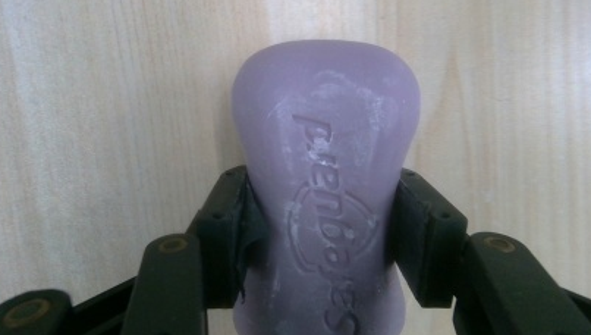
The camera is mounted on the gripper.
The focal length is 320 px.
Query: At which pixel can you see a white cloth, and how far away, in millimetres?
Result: not in frame
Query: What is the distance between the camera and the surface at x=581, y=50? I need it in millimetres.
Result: 136
